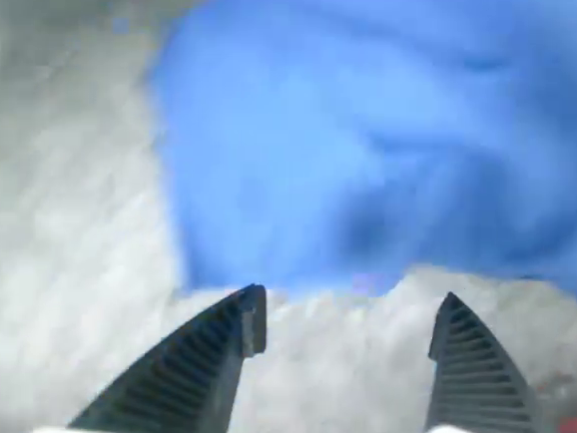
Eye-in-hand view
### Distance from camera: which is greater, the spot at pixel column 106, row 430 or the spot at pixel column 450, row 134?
the spot at pixel column 450, row 134

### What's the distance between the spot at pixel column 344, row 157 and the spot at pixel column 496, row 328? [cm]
about 11.0 cm

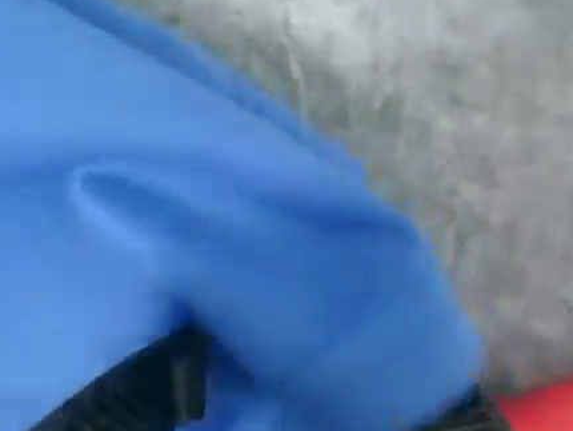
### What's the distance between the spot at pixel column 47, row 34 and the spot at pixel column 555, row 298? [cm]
about 13.5 cm

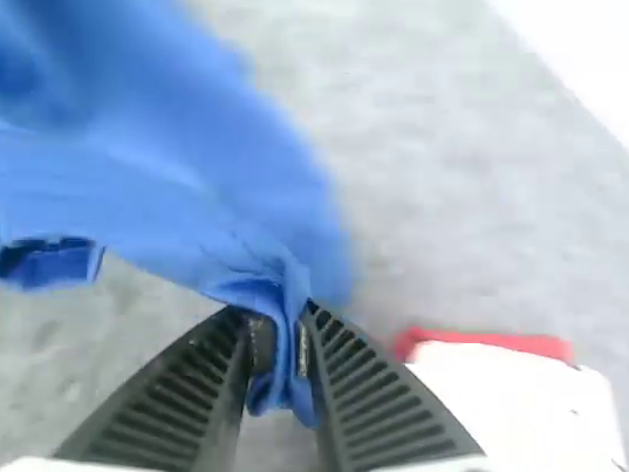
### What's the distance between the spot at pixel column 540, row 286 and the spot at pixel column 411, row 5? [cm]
about 21.9 cm

